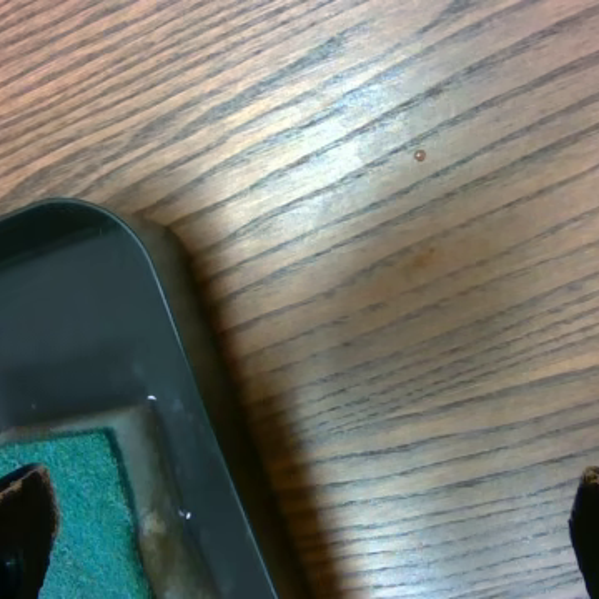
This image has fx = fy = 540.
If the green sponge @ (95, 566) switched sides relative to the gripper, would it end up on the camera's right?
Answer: Yes.
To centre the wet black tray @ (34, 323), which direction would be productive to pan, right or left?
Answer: Left.
